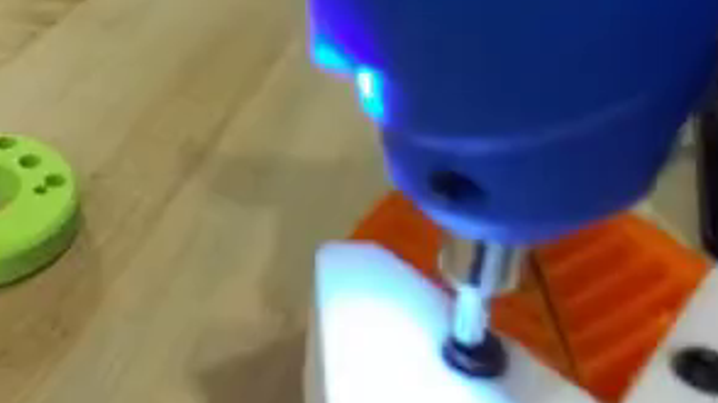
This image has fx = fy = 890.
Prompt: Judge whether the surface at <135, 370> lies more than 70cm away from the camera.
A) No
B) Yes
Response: A

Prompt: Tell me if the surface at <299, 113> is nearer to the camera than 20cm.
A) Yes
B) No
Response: B

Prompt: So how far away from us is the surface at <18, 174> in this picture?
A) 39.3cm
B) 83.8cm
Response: A

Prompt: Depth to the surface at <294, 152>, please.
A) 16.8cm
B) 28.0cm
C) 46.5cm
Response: C

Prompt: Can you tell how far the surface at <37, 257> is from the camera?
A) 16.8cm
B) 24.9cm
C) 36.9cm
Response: C

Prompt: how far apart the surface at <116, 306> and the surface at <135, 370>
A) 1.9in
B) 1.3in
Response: B

